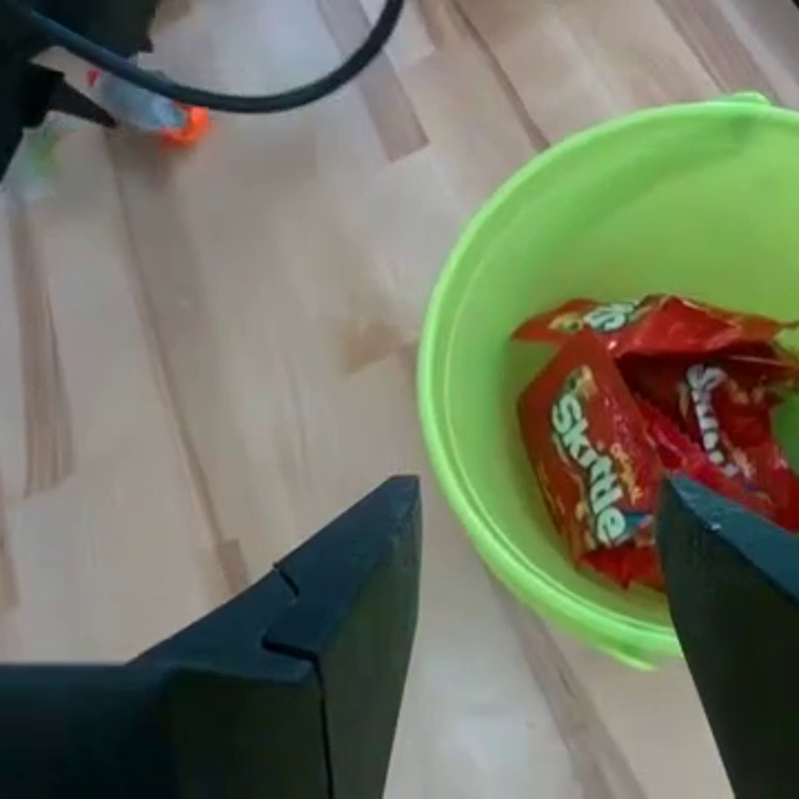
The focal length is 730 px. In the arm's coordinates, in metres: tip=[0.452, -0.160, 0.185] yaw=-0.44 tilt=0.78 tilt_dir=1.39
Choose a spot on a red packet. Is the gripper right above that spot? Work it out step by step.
Red packet: at (589, 444)
Going straight down, the gripper lands at: (610, 593)
Gap right in the image ≈ -0.007 m
Gap up in the image ≈ 0.047 m
Image right, in the arm's axes = (cos(yaw), sin(yaw)) = (cos(-0.44), sin(-0.44)) = (0.905, -0.426)
Image up, in the arm's axes = (-sin(yaw), cos(yaw)) = (0.426, 0.905)
Move = gap right · image right + gap up · image up = -0.007 · (0.905, -0.426) + 0.047 · (0.426, 0.905) = (0.014, 0.046) m
Goal = tip + move = (0.452, -0.160) + (0.014, 0.046) = (0.466, -0.114) m
Distance to move = √(0.014² + 0.046²) = 0.048 m
Lined up (within 0.02 m)? 0.048 ≥ 0.02, so no
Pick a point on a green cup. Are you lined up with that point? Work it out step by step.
Green cup: at (726, 203)
Going straight down, the gripper lands at: (610, 593)
Gap right in the image ≈ 0.042 m
Gap up in the image ≈ 0.119 m
Image right, in the arm's axes = (cos(yaw), sin(yaw)) = (cos(-0.44), sin(-0.44)) = (0.905, -0.426)
Image up, in the arm's axes = (-sin(yaw), cos(yaw)) = (0.426, 0.905)
Move = gap right · image right + gap up · image up = 0.042 · (0.905, -0.426) + 0.119 · (0.426, 0.905) = (0.089, 0.090) m
Goal = tip + move = (0.452, -0.160) + (0.089, 0.090) = (0.541, -0.070) m
Distance to move = √(0.089² + 0.090²) = 0.127 m
Lined up (within 0.02 m)? 0.127 ≥ 0.02, so no
